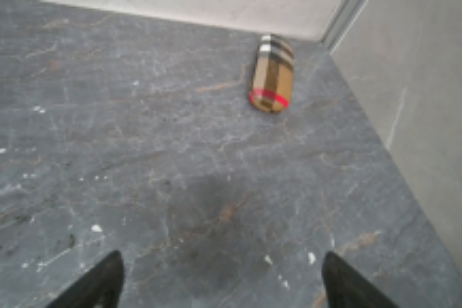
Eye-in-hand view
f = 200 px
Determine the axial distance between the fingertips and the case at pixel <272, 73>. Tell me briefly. 24 cm forward.
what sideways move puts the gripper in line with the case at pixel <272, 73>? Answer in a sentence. It comes to 7 cm to the right.
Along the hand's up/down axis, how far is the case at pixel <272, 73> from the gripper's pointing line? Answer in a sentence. It's 5 cm up.
